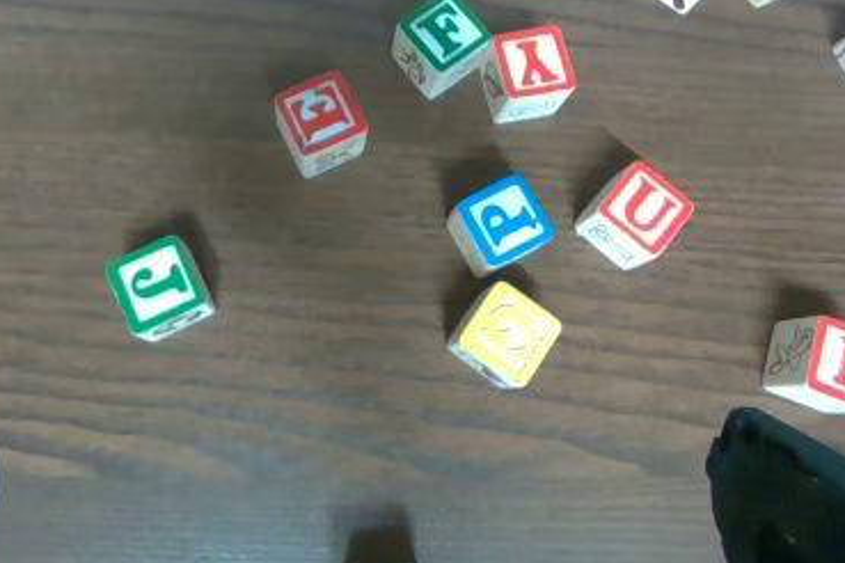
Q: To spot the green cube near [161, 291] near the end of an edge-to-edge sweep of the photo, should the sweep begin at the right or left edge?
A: right
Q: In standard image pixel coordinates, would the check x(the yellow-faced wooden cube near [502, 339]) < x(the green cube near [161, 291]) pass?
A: no
